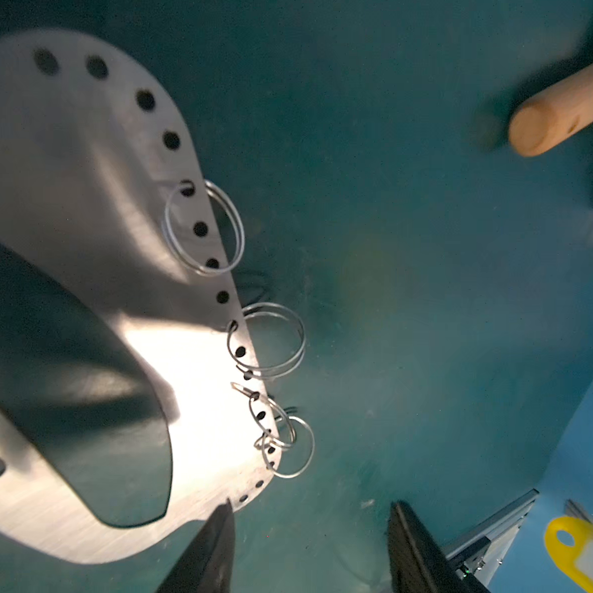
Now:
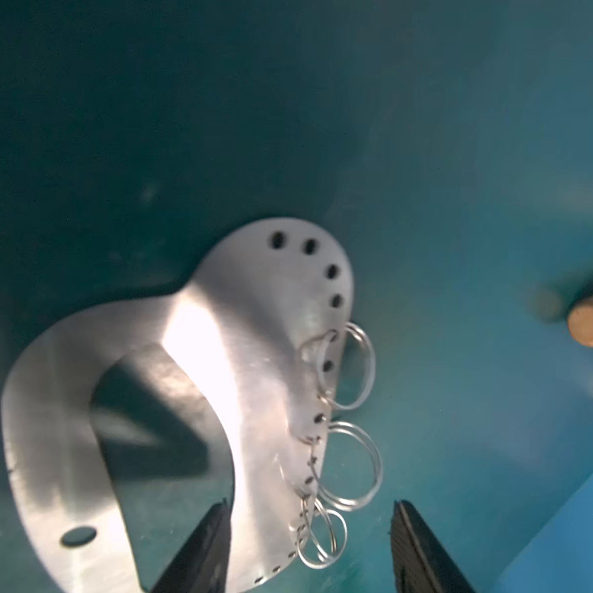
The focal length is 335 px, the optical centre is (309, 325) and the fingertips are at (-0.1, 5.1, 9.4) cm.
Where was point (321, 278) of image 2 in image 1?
[134, 109]
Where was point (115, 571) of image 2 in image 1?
[55, 505]
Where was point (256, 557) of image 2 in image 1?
[229, 474]
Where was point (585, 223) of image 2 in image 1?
[485, 1]
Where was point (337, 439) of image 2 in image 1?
[261, 320]
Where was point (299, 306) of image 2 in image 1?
[122, 150]
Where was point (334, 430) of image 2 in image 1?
[254, 314]
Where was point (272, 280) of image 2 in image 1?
[68, 118]
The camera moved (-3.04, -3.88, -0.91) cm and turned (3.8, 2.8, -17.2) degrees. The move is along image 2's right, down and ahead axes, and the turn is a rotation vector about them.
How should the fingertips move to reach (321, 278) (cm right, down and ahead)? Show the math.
In image 1: (134, 109)
Lens distortion: small
Corrected for the turn = (134, 109) rotated by (-3.8, -2.8, 17.2) degrees = (189, 92)
Shift in y = 92 - 278 = -186 px
Pixels from centre = 92 - 325 = -233 px
Depth = (focal length * move down - pixels from centre * move ahead) / shift = (335 * (-3.88) - (-233) * (-0.91)) / (-186) = (-1299.8 - 212.03) / (-186) = -1511.83 / (-186) = 8.1 cm
Right of the camera = (x - centre x) * depth / focal length = (321 - 309) * 8.1 / 335 = 0.3 cm
Down from the camera = (y - centre y) * depth / focal length = (278 - 325) * 8.1 / 335 = -1.1 cm
Offset = (right, down, depth) - fingertips = (0.3, -1.1, 8.1) - (-0.1, 5.1, 9.4) = (0.4, -6.2, -1.3) cm
If I closed now, would that point be between the fingertips? no
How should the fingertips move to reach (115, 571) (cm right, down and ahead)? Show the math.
In image 1: (55, 505)
Lens distortion: small
Corrected for the turn = (55, 505) rotated by (-3.8, -2.8, 17.2) degrees = (-30, 449)
Shift in x = -30 - 115 = -145 px
Pixels from centre = -30 - 309 = -339 px
Depth = (focal length * move right - pixels from centre * move ahead) / shift = (335 * (-3.04) - (-339) * (-0.91)) / (-145) = (-1018.4 - 308.49) / (-145) = -1326.89 / (-145) = 9.2 cm
Right of the camera: about -5.3 cm
Down from the camera: about 6.2 cm
Offset = (right, down, depth) - fingertips = (-5.3, 6.2, 9.2) - (-0.1, 5.1, 9.4) = (-5.2, 1.1, -0.2) cm
If I closed now, would that point be between the fingertips? no
